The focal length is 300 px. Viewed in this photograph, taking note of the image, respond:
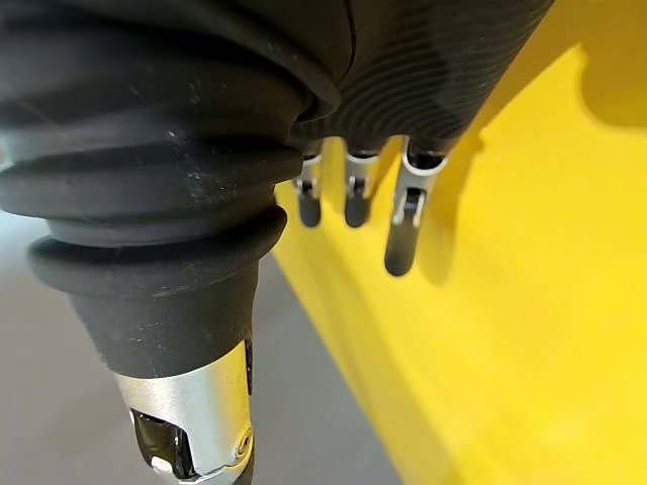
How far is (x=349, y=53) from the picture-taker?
6.3 centimetres

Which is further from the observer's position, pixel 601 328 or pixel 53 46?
pixel 601 328

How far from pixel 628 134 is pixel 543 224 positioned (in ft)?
0.125

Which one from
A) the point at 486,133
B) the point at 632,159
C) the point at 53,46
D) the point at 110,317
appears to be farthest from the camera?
the point at 486,133

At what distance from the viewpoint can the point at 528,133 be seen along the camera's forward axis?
4.42 inches

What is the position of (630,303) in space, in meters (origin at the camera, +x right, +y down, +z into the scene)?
(0.106, 0.017, 0.102)

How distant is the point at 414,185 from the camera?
0.425 ft

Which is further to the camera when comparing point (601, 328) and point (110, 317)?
point (601, 328)

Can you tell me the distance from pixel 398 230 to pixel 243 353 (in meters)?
0.094

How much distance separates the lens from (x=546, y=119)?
0.347 feet

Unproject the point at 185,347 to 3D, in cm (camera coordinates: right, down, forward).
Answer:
(-2.9, 2.1, 6.7)

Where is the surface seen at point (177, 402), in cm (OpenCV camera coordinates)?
(-3.4, 3.7, 7.5)

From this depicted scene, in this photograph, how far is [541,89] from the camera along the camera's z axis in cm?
10.4

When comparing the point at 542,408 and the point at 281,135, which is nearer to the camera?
the point at 281,135

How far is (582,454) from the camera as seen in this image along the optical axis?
0.132m

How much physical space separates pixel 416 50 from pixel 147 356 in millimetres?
87

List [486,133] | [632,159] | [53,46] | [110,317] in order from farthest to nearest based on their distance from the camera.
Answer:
1. [486,133]
2. [632,159]
3. [110,317]
4. [53,46]

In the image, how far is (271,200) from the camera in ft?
0.228

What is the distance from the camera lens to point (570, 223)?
0.110 m

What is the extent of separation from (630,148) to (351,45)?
9.2cm

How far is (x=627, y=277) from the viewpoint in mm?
101

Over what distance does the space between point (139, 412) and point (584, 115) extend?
0.157 metres
